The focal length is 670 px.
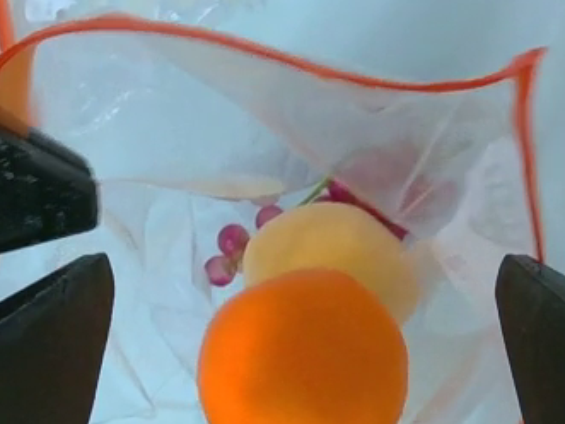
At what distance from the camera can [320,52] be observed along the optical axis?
49.6 cm

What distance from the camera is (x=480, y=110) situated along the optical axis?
0.44 meters

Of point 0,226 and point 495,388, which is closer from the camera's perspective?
point 0,226

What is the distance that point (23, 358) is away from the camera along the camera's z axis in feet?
0.34

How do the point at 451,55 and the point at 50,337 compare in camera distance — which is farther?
the point at 451,55

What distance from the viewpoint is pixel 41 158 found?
0.495 ft

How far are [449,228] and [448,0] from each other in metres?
0.17

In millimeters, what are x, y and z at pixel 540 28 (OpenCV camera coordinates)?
(170, -121, 440)

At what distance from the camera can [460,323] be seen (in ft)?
1.32

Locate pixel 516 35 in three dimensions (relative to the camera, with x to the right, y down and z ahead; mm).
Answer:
(156, -118, 445)

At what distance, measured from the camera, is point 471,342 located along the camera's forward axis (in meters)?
0.40

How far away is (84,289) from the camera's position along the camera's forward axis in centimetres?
13.2

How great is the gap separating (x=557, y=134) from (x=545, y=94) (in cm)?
2.8

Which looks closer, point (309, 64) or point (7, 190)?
point (7, 190)

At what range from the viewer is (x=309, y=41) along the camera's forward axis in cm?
50.2

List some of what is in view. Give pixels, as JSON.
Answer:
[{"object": "yellow mango", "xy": [337, 253]}]

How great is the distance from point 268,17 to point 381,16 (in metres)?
0.09

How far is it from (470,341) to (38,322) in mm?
333
